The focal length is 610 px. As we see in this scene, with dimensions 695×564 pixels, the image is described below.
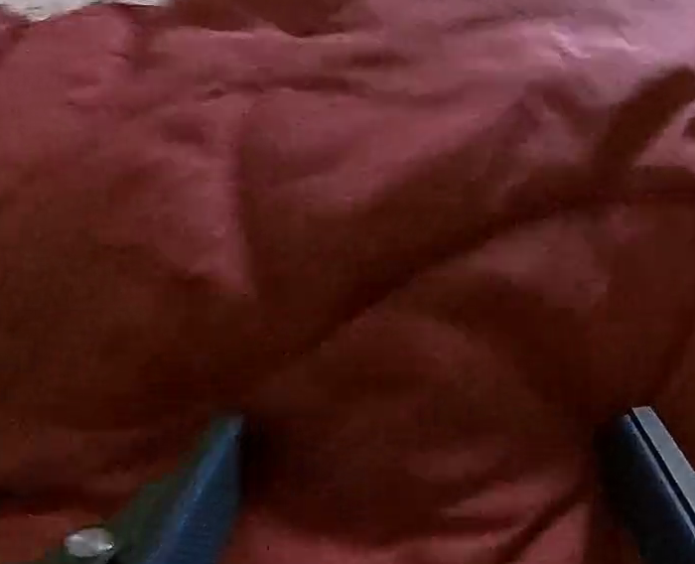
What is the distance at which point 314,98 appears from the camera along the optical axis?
147mm

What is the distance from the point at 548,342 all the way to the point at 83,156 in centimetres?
12.6

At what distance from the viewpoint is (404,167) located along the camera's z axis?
0.125 metres

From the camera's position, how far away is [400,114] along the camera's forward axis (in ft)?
0.445

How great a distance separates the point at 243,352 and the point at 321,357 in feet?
0.054

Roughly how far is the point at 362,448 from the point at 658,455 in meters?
0.055

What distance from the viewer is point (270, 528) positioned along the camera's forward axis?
116mm

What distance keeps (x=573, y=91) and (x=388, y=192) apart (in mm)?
50

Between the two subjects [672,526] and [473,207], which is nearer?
[672,526]

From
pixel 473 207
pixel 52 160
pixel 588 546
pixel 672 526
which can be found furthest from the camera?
pixel 52 160

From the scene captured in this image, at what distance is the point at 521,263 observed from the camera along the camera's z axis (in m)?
0.116

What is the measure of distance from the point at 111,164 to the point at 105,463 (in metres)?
0.074

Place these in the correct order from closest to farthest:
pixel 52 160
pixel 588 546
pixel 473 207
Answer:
pixel 588 546
pixel 473 207
pixel 52 160

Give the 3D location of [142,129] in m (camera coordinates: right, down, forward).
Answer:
(-0.056, -0.040, 0.156)

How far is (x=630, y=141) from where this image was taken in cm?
12.4

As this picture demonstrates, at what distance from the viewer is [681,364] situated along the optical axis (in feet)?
0.352

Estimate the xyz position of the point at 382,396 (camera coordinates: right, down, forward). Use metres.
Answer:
(0.007, 0.022, 0.117)

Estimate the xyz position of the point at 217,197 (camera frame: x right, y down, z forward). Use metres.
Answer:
(-0.029, -0.019, 0.135)

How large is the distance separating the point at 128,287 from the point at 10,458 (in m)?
0.057

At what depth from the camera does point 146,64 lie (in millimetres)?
189

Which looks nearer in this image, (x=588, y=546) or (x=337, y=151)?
(x=588, y=546)

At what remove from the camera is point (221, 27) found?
195 mm

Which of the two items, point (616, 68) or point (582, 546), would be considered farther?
point (616, 68)
